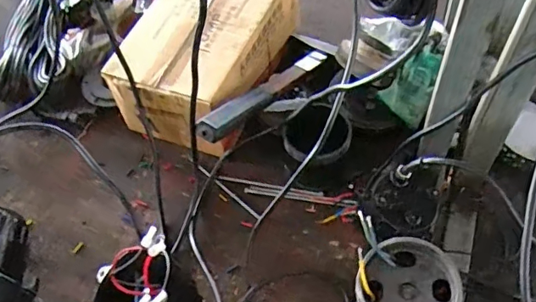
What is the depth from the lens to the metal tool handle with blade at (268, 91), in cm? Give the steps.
Edges: (199, 135), (326, 56)
Real span across the view ~ 21.6 cm
Span in the image = sqrt((326 - 199)**2 + (135 - 56)**2) = 150 px
Focal length ~ 500 px
Distance = focal length * real span / span in the image = 500 * 21.6 / 150 = 72.0 cm
